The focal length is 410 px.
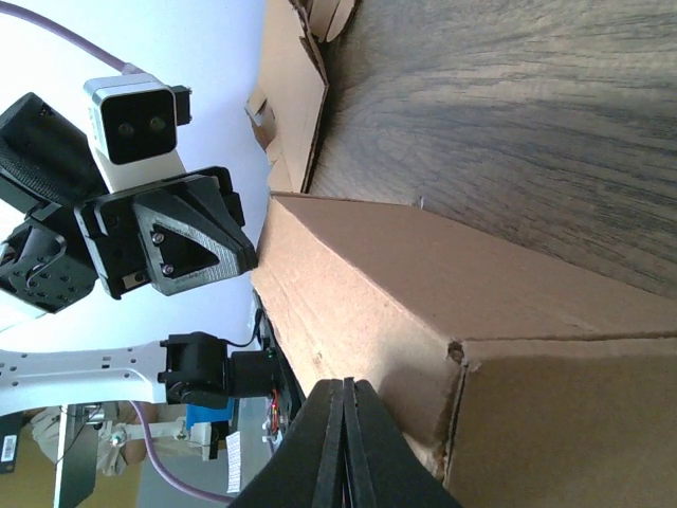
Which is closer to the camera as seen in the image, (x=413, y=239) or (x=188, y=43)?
(x=413, y=239)

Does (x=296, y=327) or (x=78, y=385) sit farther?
(x=78, y=385)

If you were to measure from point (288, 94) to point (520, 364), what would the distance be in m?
0.555

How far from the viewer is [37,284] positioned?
0.330 metres

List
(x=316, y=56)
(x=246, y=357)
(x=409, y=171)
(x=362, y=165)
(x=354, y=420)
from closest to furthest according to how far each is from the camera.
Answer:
(x=354, y=420) → (x=409, y=171) → (x=362, y=165) → (x=316, y=56) → (x=246, y=357)

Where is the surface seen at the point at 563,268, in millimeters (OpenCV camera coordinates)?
(80, 5, 144)

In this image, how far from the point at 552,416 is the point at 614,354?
0.019 metres

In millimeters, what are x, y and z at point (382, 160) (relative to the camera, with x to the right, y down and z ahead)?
(34, -70, 308)

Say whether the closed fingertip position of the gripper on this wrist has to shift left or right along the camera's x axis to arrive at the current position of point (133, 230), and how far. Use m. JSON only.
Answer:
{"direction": "left", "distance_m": 0.126}

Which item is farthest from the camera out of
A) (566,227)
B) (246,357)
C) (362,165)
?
(246,357)

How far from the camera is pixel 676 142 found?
0.121m

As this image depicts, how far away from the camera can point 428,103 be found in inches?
9.86

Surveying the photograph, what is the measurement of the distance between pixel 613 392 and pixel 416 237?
0.304ft

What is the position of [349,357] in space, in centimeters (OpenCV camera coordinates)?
(0.3, 2.7, 10.9)

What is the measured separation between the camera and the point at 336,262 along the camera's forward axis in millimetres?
122

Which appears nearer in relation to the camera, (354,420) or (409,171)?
(354,420)

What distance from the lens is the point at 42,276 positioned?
0.324m

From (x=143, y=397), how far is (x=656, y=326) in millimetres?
529

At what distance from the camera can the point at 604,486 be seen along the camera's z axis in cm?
8.4

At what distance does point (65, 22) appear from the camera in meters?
0.611

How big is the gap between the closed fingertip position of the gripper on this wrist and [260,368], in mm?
480

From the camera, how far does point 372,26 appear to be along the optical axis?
1.106ft

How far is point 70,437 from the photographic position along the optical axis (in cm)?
99.0

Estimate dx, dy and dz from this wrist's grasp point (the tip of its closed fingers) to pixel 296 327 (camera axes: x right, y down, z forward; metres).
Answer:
(-0.017, -0.007, 0.061)

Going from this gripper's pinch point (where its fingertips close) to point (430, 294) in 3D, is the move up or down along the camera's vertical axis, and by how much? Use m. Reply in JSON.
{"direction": "up", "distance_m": 0.025}

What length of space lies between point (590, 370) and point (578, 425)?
0.011 meters

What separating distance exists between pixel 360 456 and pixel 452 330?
0.028 meters
